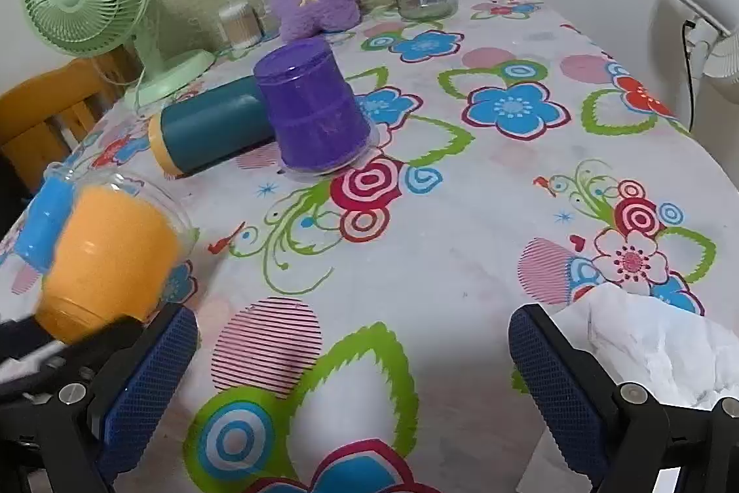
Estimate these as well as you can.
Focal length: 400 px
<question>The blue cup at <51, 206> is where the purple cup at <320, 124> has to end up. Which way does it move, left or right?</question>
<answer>left</answer>
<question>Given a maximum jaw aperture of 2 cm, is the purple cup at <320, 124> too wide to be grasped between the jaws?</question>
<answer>yes</answer>
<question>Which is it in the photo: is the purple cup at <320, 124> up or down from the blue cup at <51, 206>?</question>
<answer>up</answer>
